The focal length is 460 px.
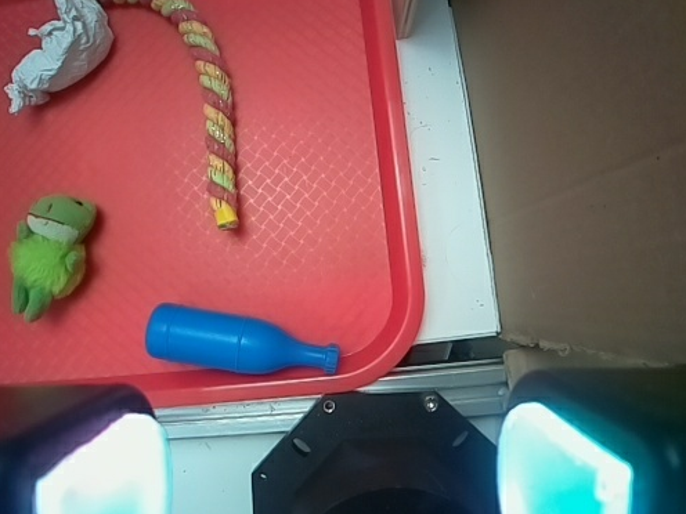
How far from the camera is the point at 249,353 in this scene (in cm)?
25.8

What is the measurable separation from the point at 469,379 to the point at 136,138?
0.262m

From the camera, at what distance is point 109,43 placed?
0.285 m

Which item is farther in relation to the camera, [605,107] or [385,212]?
[385,212]

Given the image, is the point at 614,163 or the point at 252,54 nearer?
the point at 614,163

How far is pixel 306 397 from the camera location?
0.279m

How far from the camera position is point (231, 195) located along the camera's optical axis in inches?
10.56

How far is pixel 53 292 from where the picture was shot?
25.5cm

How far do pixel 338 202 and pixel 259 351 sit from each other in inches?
4.07

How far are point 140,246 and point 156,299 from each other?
35 mm

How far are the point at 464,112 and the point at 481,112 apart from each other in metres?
0.020

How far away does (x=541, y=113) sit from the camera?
212 millimetres

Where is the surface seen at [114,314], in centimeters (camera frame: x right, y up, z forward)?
(-14.5, -3.7, 28.0)

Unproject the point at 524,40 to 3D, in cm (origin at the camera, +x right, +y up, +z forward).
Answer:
(8.8, 10.4, 21.7)

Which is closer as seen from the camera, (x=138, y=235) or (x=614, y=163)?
(x=614, y=163)

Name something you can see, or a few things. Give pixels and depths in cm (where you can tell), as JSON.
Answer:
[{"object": "blue toy bottle", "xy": [237, 343], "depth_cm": 25.8}, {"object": "green plush toy", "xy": [51, 254], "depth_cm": 25.1}, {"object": "red tray", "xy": [328, 76], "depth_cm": 29.4}, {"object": "multicolored rope", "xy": [209, 97]}, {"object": "crumpled white tissue", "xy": [61, 49], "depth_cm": 25.8}]

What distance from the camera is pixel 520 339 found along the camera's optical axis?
0.867 ft

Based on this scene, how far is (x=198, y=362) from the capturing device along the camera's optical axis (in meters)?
0.263
